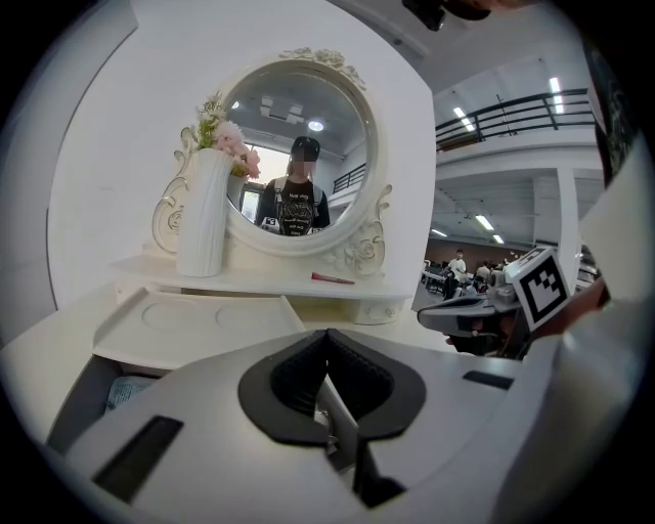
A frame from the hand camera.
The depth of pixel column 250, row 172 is 36 centimeters.
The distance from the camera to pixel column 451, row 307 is 17 centimeters.
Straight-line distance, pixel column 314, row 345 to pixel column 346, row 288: 29 centimeters.
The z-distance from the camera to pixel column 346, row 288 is 38 centimeters.
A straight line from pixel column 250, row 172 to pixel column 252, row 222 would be 15 centimeters long.
